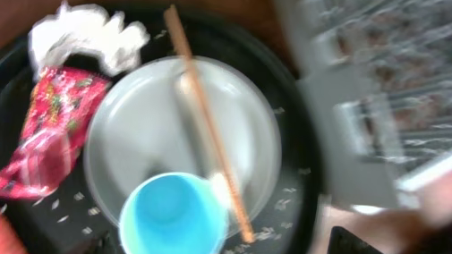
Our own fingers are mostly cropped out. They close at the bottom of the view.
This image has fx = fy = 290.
The horizontal offset in the image from the tool tip to the red wrapper at (x=69, y=90) is 5.3 inches to the left.
